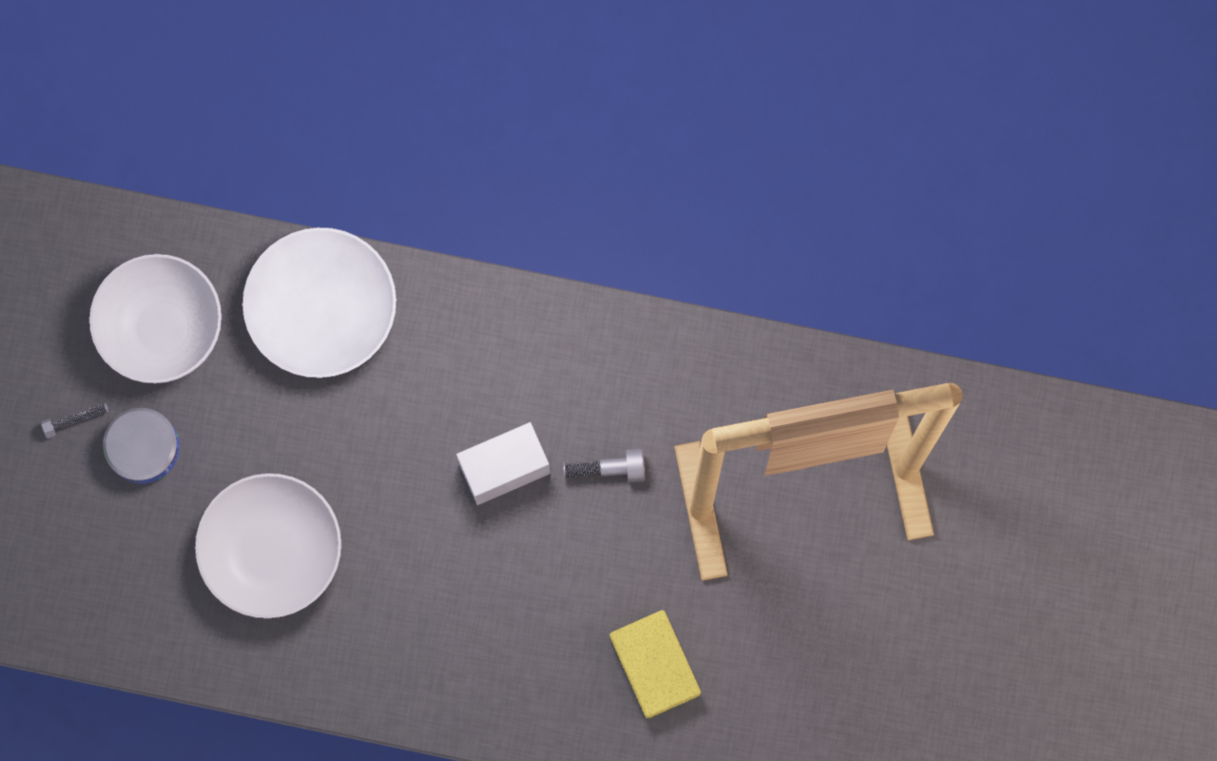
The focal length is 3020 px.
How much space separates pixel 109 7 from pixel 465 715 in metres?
1.399

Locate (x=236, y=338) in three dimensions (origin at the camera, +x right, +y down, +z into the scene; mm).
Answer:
(-438, -50, 3556)

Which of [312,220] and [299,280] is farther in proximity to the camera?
[312,220]

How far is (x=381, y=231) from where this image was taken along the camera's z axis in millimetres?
4296

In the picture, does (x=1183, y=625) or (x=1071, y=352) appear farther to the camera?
(x=1071, y=352)

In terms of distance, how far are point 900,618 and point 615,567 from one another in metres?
0.335

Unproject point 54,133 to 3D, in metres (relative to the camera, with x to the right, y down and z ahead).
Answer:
(-0.793, -0.353, 4.325)

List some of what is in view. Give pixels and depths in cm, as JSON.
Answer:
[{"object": "bowl", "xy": [155, 319], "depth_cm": 355.6}]

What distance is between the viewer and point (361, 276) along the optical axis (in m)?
3.556

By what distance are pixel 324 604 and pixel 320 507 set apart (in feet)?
0.370

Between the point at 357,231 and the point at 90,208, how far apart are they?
75.5 centimetres

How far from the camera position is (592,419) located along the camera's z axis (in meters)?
3.537

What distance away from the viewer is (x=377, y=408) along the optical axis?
354.0cm

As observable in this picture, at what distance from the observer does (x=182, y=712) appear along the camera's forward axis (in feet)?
13.662

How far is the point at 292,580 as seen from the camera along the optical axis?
11.469 ft

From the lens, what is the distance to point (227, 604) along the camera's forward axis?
345.5 cm

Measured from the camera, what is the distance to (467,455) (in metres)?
3.461
